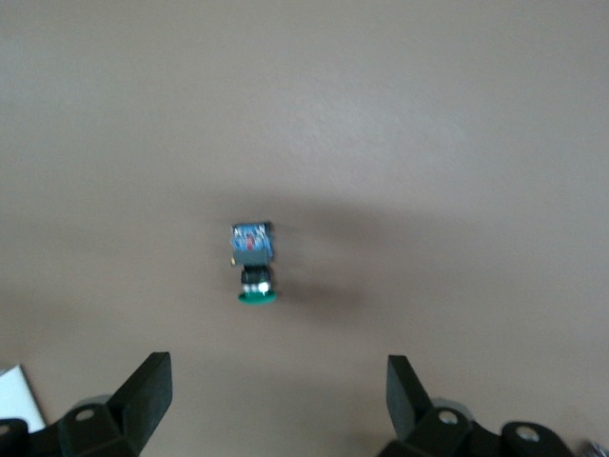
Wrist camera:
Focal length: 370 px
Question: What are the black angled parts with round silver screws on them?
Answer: They look like the fingers of the gripper.

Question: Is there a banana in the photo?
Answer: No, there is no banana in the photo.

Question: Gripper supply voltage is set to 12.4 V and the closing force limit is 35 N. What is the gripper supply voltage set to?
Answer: The gripper supply voltage is set to 12.4 V.

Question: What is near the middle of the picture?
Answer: It is a small blurry object with a blue upper part, a black middle and a green end.

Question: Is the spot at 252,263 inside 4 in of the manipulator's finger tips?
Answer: No

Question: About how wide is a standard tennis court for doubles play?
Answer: A doubles tennis court is about 11 metres (36 feet) wide.

